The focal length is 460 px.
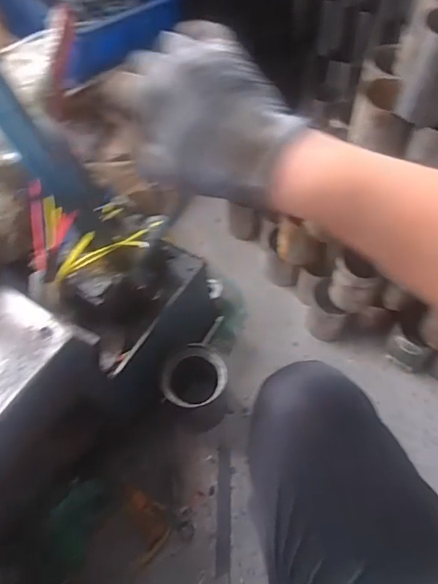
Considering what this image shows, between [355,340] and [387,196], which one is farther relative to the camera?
[355,340]

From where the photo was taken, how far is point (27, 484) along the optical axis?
721 mm

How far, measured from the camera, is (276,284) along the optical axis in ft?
3.653

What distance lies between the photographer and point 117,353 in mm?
769

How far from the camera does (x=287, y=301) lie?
1060mm

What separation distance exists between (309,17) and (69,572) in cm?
148.1

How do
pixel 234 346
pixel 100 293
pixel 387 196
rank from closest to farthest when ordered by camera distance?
pixel 387 196, pixel 100 293, pixel 234 346

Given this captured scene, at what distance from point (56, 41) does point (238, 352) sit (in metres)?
0.688

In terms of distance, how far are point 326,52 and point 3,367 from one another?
1279mm

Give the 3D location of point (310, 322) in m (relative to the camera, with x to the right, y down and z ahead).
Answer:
(0.217, 0.068, 1.073)

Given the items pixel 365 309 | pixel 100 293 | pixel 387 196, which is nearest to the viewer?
pixel 387 196

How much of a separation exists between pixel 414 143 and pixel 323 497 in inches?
20.89

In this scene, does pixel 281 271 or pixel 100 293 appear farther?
pixel 281 271

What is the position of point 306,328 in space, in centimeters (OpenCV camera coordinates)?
(20.6, 8.4, 107.0)

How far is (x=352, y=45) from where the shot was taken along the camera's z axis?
1299mm

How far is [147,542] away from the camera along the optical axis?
2.802 feet

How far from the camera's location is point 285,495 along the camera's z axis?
1.660 feet

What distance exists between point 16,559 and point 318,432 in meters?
0.586

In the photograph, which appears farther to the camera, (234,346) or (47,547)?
(234,346)

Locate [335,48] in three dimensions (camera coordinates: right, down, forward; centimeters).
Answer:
(35.3, -73.7, 133.8)

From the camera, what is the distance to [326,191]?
12.27 inches

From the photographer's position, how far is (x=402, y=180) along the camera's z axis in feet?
1.015

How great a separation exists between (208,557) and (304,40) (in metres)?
1.382
